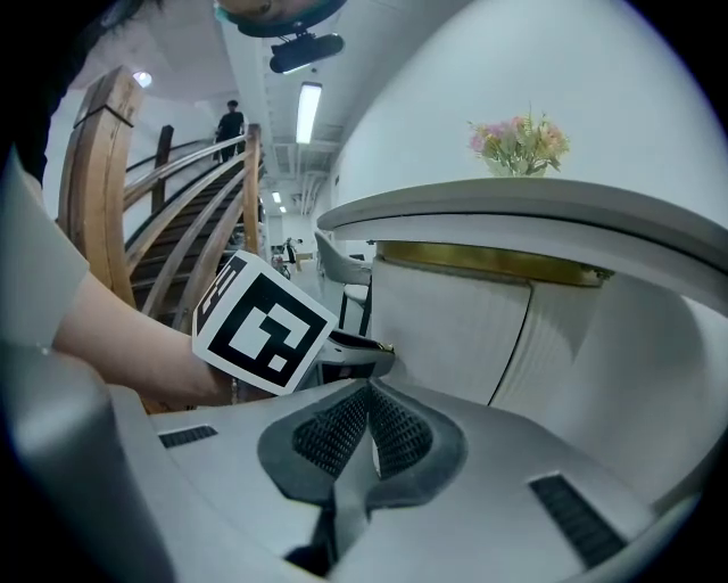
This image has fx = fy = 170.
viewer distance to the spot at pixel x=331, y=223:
19 cm
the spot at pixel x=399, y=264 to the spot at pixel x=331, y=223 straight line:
10 cm
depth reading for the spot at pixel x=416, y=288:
19 cm
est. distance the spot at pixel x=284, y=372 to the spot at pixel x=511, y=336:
19 cm
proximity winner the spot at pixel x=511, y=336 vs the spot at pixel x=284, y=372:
the spot at pixel x=284, y=372
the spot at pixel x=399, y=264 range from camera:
21 cm
